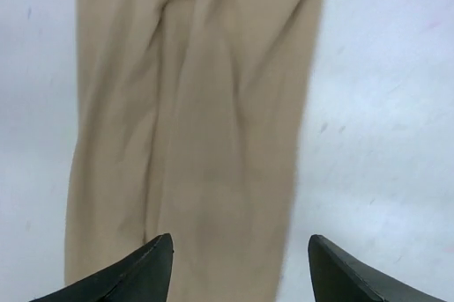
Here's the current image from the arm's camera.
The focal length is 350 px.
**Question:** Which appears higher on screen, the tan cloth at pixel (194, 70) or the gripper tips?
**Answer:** The tan cloth at pixel (194, 70)

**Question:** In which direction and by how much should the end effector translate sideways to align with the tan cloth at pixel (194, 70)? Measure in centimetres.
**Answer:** Left by 4 cm

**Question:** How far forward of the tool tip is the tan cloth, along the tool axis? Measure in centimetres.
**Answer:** 19 cm

